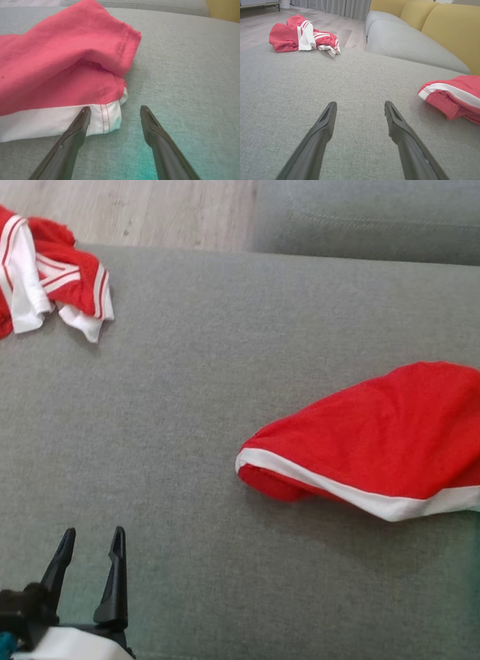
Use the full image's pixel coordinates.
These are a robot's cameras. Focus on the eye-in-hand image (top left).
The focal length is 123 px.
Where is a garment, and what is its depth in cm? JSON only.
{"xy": [27, 75], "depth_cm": 8.3}
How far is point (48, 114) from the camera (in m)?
0.097
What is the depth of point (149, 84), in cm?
14.4
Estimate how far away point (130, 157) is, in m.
0.107
